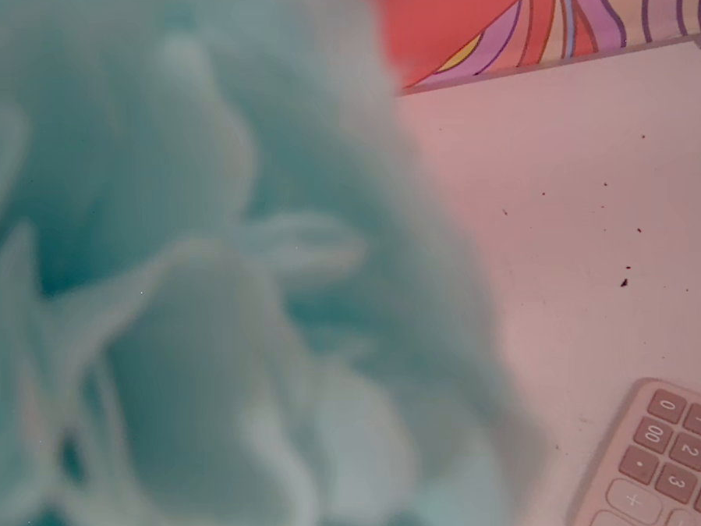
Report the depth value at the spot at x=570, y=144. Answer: 0.573 m
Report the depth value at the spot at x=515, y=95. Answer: 0.627 m
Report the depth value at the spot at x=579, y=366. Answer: 0.439 m
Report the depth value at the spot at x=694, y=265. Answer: 0.484 m
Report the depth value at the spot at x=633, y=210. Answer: 0.520 m
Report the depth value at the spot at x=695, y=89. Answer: 0.598 m
